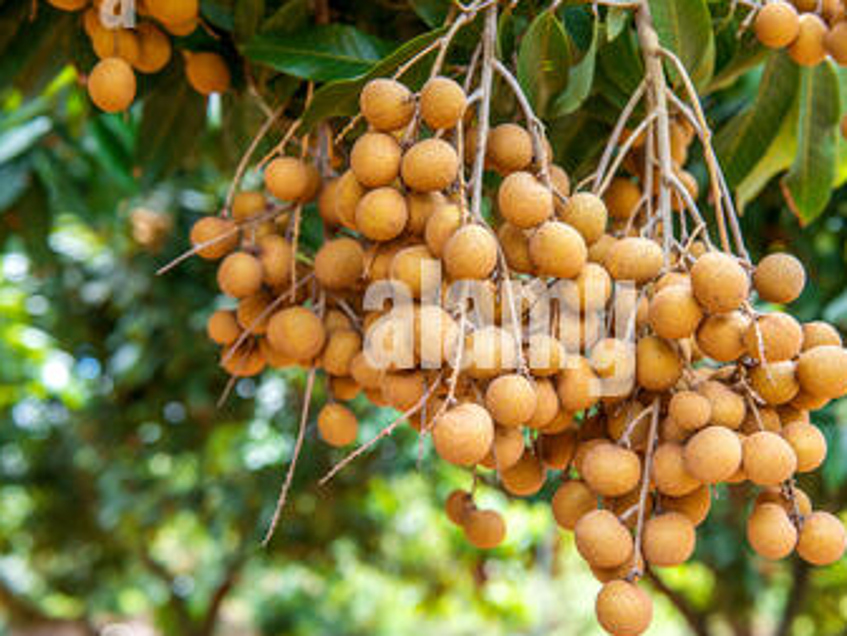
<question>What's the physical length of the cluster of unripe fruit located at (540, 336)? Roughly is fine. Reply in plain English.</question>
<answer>282 mm or so.</answer>
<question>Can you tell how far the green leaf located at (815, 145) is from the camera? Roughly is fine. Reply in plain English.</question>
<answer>The depth is 723 mm.</answer>
